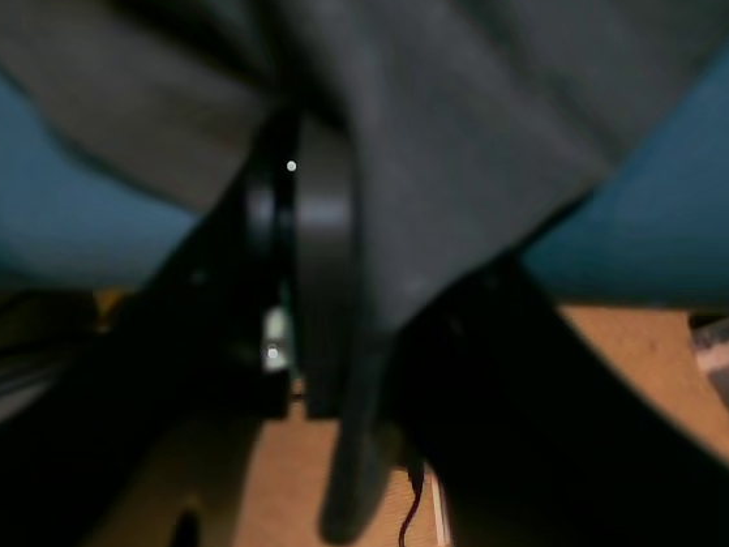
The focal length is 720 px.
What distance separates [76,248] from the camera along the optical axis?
153mm

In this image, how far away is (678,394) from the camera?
83.7 centimetres

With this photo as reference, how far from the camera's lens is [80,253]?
15.3 cm

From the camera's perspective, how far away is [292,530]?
1154mm

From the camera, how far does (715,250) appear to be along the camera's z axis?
0.109m

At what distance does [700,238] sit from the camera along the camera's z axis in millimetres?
109

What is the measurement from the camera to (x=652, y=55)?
0.100 m
